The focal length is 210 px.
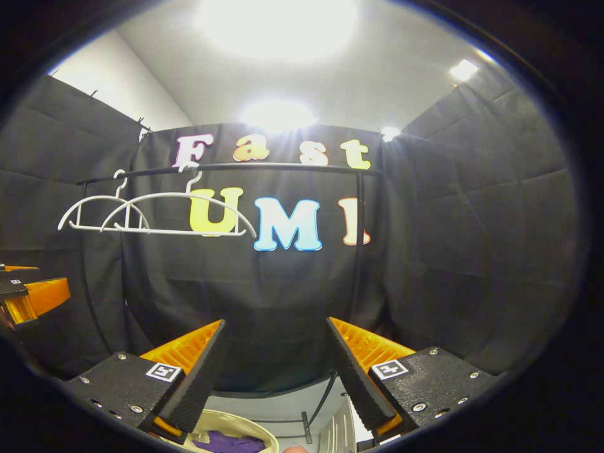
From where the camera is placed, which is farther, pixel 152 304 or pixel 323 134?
pixel 323 134

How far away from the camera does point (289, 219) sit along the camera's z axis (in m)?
0.978

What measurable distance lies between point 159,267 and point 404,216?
4.165 feet

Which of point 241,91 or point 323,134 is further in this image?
point 241,91

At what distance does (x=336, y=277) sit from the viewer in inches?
36.41

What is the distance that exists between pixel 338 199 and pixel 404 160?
19.04 inches

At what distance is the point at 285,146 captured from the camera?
45.17 inches

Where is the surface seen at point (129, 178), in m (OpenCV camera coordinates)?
(-1.050, -0.352, 0.879)

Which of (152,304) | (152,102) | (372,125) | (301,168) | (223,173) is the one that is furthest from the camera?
(372,125)

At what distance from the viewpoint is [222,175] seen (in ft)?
3.382

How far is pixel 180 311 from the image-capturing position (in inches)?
30.20

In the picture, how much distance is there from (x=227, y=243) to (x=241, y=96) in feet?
7.563

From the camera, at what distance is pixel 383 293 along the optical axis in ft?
3.064

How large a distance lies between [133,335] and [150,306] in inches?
11.80

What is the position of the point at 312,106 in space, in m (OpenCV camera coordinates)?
(0.197, -1.819, 2.250)

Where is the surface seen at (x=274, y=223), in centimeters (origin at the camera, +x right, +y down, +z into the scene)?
(-13.4, -1.9, 96.3)

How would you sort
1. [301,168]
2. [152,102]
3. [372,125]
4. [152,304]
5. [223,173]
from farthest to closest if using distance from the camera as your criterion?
[372,125], [152,102], [223,173], [152,304], [301,168]

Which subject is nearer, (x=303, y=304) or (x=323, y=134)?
(x=303, y=304)

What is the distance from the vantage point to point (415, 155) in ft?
2.926

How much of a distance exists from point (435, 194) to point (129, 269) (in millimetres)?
1591

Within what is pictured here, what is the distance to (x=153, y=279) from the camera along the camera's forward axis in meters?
0.792

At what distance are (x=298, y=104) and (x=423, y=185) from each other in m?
2.218

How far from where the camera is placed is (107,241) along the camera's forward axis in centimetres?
68.8
